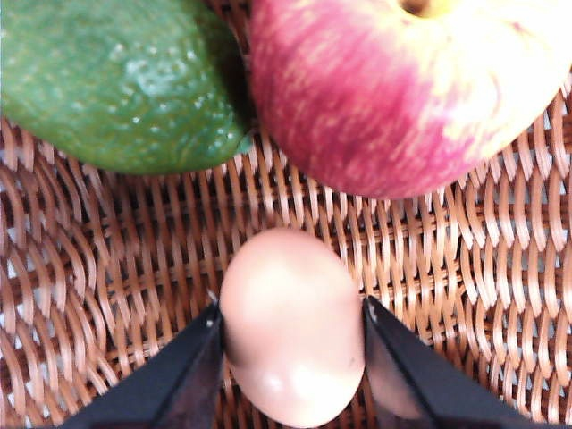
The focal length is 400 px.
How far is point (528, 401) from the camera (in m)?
0.135
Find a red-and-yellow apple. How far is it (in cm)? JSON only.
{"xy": [384, 98], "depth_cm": 6.9}
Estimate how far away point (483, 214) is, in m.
0.137
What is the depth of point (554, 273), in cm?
12.0
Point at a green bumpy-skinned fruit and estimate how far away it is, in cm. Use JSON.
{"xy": [131, 85], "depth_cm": 8.6}
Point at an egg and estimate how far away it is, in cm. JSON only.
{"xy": [290, 303], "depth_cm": 10.5}
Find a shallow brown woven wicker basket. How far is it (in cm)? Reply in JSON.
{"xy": [112, 258], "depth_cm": 13.7}
